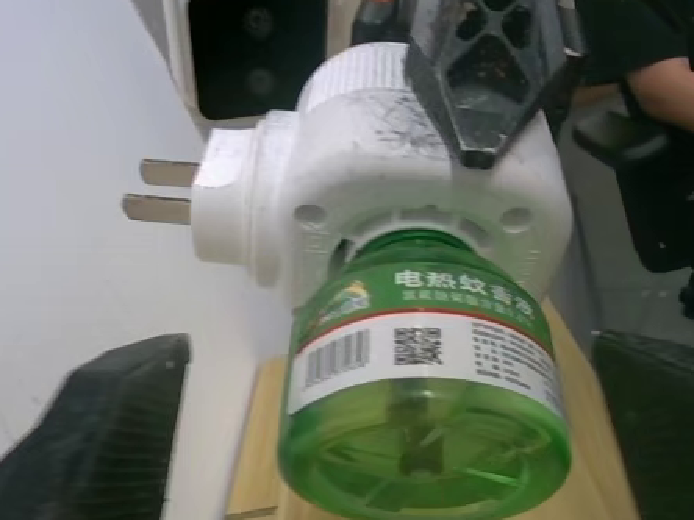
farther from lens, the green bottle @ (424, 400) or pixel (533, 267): pixel (533, 267)
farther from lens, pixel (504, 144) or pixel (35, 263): pixel (35, 263)
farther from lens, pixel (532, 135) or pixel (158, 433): pixel (532, 135)
